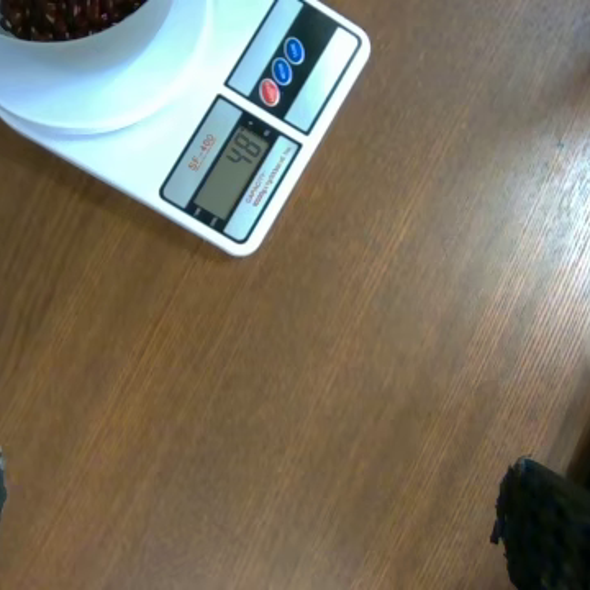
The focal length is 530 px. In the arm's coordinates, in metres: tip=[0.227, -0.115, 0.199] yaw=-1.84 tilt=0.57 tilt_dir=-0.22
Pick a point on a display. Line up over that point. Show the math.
Display: pixel (238, 163)
Going straight down, the gripper lands at: (270, 397)
Error right in the picture ~ -0.018 m
Error up in the picture ~ 0.131 m
Picture right, in the arm's axes = (cos(yaw), sin(yaw)) = (cos(-1.84), sin(-1.84)) = (-0.266, -0.964)
Picture up, in the arm's axes = (-sin(yaw), cos(yaw)) = (0.964, -0.266)
Move = error right * picture right + error up * picture up = -0.018 * (-0.266, -0.964) + 0.131 * (0.964, -0.266) = (0.131, -0.017) m
New position = tip + move = (0.227, -0.115) + (0.131, -0.017) = (0.358, -0.132) m
Length of the move = sqrt(0.131**2 + (-0.017)**2) = 0.132 m
Lined up before the move (within 0.02 m)? 0.132 >= 0.02, so no
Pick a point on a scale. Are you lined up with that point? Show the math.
Scale: pixel (187, 108)
Going straight down, the gripper lands at: (270, 397)
Error right in the picture ~ -0.046 m
Error up in the picture ~ 0.160 m
Picture right, in the arm's axes = (cos(yaw), sin(yaw)) = (cos(-1.84), sin(-1.84)) = (-0.266, -0.964)
Picture up, in the arm's axes = (-sin(yaw), cos(yaw)) = (0.964, -0.266)
Move = error right * picture right + error up * picture up = -0.046 * (-0.266, -0.964) + 0.160 * (0.964, -0.266) = (0.166, 0.002) m
New position = tip + move = (0.227, -0.115) + (0.166, 0.002) = (0.393, -0.113) m
Length of the move = sqrt(0.166**2 + 0.002**2) = 0.166 m
Lined up (within 0.02 m)? 0.166 >= 0.02, so no
